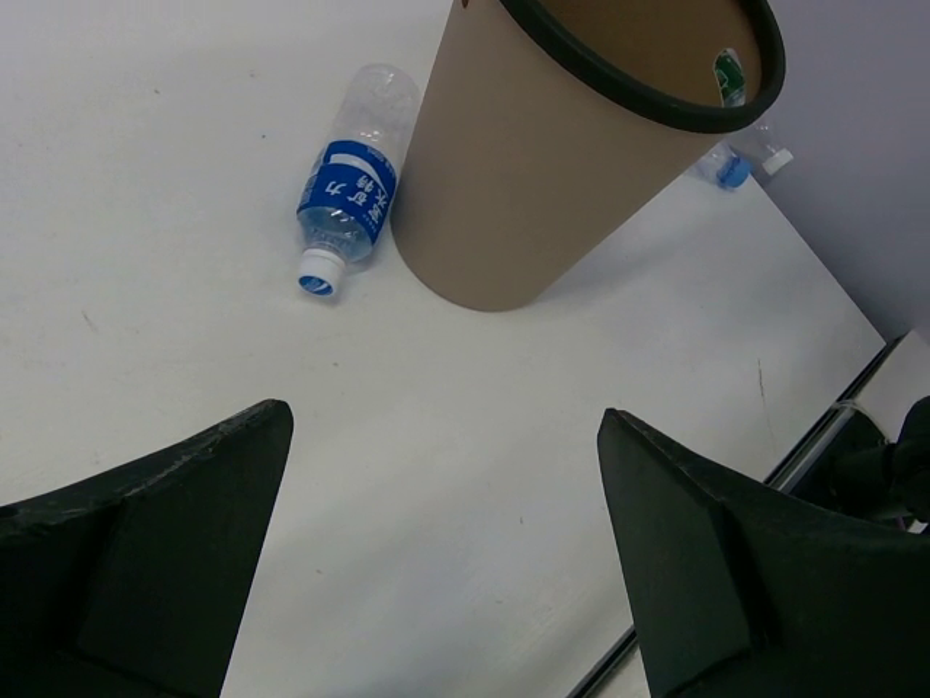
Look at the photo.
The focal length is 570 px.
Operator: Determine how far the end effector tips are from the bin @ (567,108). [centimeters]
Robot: Around 19.9 cm.
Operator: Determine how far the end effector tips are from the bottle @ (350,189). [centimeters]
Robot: Around 31.1 cm.
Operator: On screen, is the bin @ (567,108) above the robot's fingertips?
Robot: Yes.
